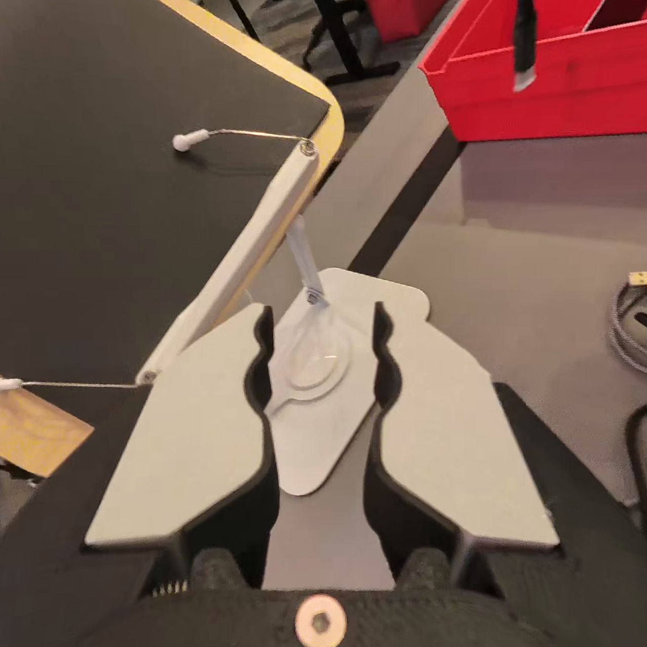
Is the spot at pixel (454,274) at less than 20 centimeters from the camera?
No.
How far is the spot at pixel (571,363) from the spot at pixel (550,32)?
45.5 centimeters.
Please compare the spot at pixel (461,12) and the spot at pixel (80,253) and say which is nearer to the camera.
The spot at pixel (80,253).
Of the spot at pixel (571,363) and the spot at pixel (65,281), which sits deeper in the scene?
The spot at pixel (571,363).
